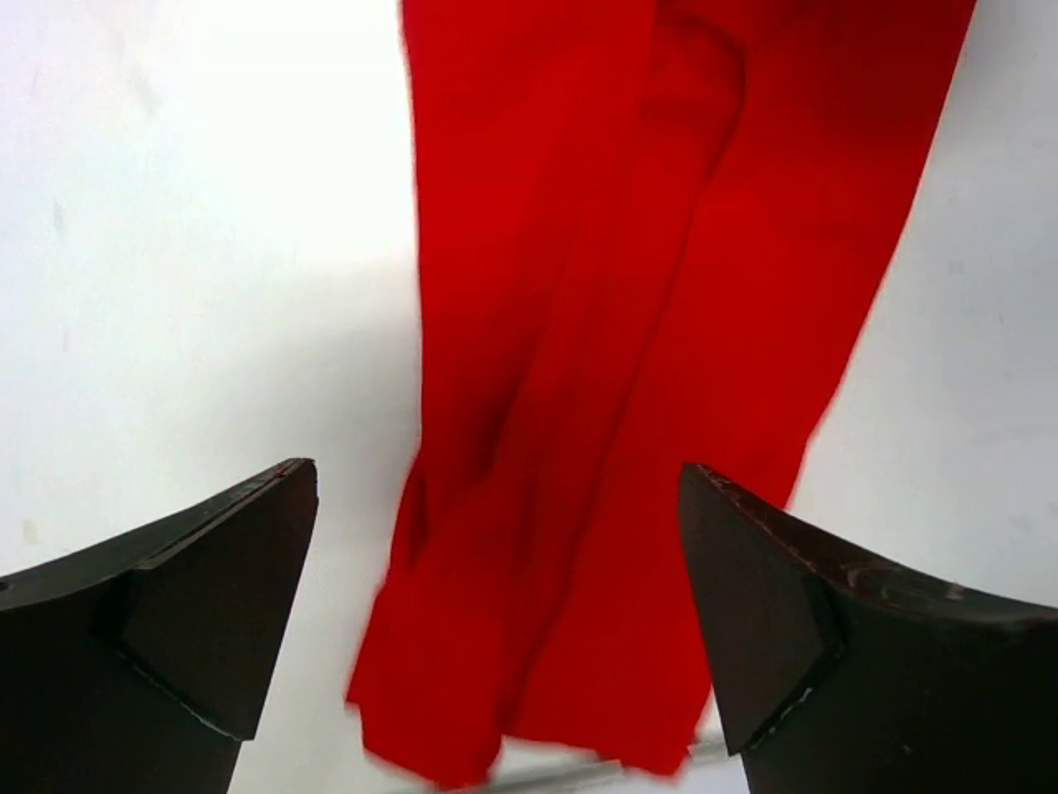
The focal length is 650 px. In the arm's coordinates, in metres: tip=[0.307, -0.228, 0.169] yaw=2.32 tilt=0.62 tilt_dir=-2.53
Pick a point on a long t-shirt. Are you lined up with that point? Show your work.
Long t-shirt: pixel (662, 331)
Where the gripper would land if it went straight down: (473, 352)
Gap right in the picture ≈ 0.085 m
Gap up in the picture ≈ 0.009 m
Picture right, in the arm's axes = (cos(yaw), sin(yaw)) = (cos(2.32), sin(2.32)) = (-0.681, 0.732)
Picture up, in the arm's axes = (-sin(yaw), cos(yaw)) = (-0.732, -0.681)
Move = gap right × picture right + gap up × picture up = 0.085 × (-0.681, 0.732) + 0.009 × (-0.732, -0.681) = (-0.064, 0.056) m
Goal = tip + move = (0.307, -0.228) + (-0.064, 0.056) = (0.243, -0.172) m
Distance to move = √((-0.064)² + 0.056²) = 0.085 m
Lined up (within 0.02 m)? 0.085 ≥ 0.02, so no
